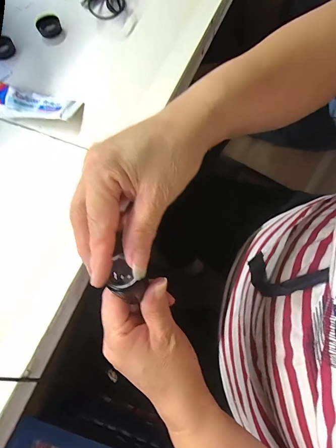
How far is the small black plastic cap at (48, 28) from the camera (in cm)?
34.9
